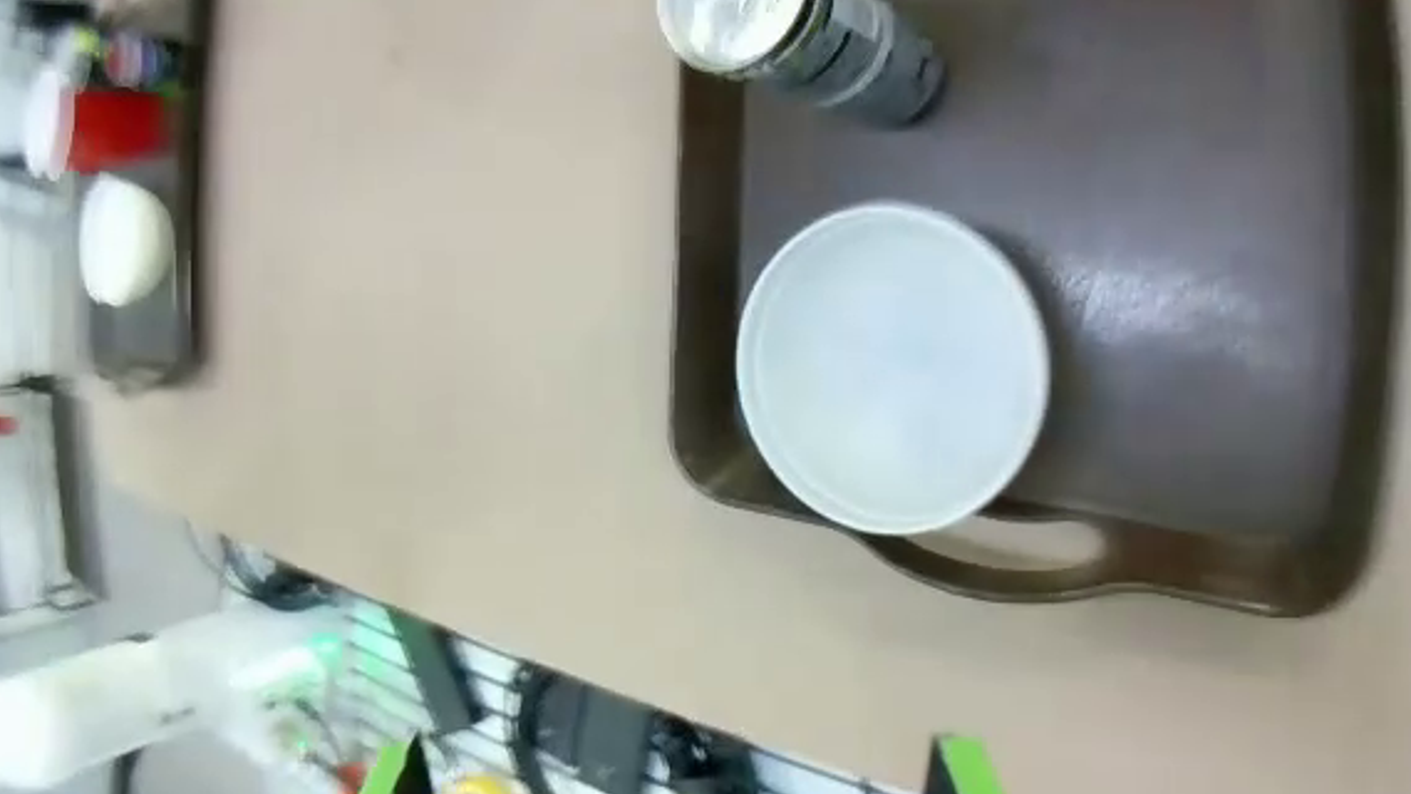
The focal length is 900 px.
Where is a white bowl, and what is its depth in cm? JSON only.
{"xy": [893, 363], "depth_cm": 33.9}
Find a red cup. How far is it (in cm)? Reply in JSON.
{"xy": [85, 130], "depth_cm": 59.4}
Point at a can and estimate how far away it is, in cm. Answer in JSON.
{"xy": [750, 3], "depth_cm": 22.9}
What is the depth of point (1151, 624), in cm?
30.9
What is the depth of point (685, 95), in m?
0.35
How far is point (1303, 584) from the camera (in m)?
0.26
